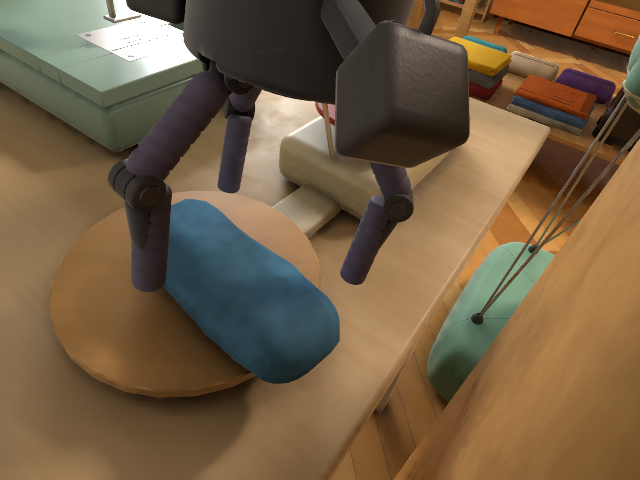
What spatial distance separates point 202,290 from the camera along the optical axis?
0.207 meters

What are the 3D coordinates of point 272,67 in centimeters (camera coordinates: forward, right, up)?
(13.8, -1.5, 5.6)

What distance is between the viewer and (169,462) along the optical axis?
214 mm

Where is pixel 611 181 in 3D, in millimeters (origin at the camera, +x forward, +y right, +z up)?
(240, 165, 33)

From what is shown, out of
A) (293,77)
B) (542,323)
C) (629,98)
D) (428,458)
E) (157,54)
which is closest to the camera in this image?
(293,77)

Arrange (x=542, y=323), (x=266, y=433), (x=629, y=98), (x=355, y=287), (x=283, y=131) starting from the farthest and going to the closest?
(x=629, y=98), (x=283, y=131), (x=355, y=287), (x=266, y=433), (x=542, y=323)

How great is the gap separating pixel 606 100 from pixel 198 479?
88.00 inches

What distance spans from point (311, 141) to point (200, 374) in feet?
0.711

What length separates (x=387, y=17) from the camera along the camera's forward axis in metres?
0.141

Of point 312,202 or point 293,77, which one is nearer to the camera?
point 293,77

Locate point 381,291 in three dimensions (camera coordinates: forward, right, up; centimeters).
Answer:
(31.0, 4.5, -3.8)

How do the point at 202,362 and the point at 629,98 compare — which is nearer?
the point at 202,362

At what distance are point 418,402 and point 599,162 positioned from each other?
1.636 m

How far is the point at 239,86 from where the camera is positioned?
0.152 meters

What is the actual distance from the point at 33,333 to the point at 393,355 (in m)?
0.221

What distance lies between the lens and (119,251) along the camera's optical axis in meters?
0.269

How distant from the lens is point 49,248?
0.998 ft

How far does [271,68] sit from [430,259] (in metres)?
0.238

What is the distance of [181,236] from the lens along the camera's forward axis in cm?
22.1

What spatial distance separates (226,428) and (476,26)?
3.805 meters

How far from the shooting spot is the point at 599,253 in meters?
0.172

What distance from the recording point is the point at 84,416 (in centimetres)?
22.5

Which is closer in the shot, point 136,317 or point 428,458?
point 136,317
